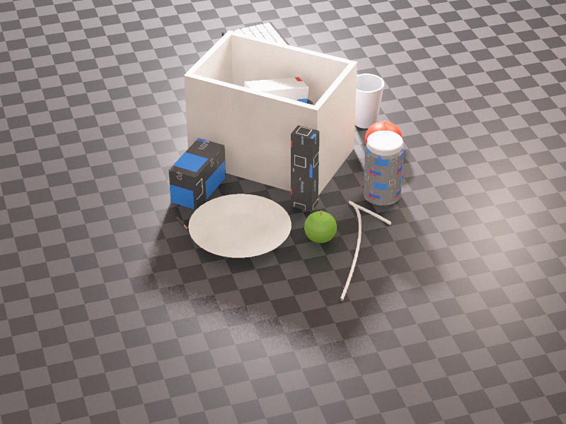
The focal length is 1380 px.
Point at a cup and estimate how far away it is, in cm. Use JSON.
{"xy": [368, 99], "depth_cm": 299.7}
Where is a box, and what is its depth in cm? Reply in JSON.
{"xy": [304, 167], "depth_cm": 275.4}
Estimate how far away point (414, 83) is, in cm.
320.2
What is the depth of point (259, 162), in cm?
286.2
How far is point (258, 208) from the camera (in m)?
2.81
